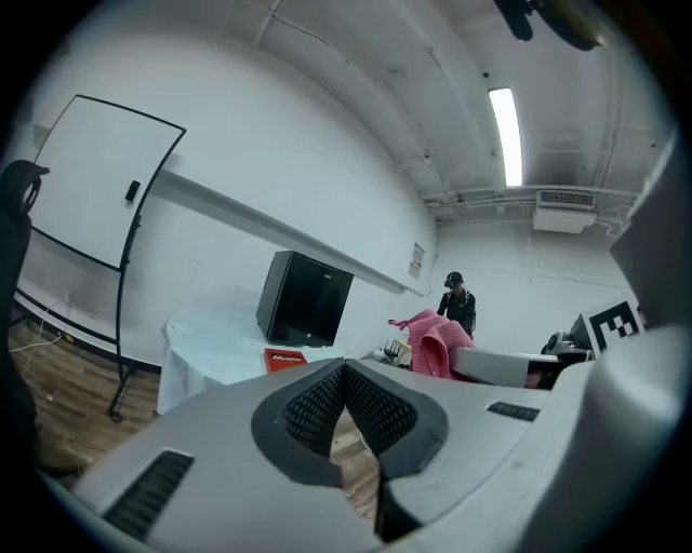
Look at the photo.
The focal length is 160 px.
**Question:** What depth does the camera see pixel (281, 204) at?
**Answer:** 112.1 cm

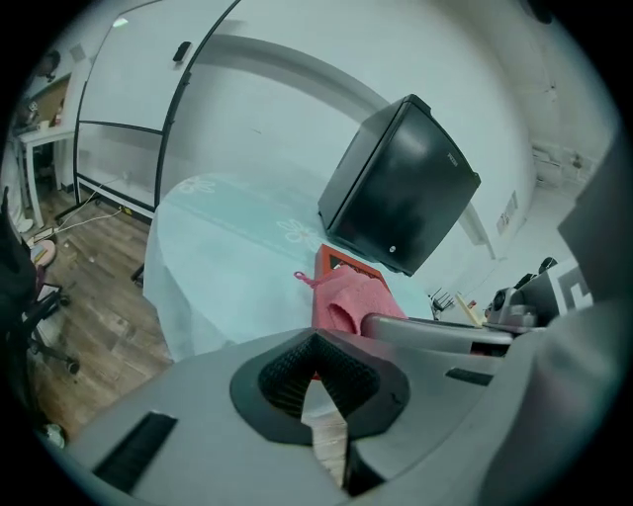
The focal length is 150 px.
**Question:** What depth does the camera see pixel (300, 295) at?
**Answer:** 21.9 cm

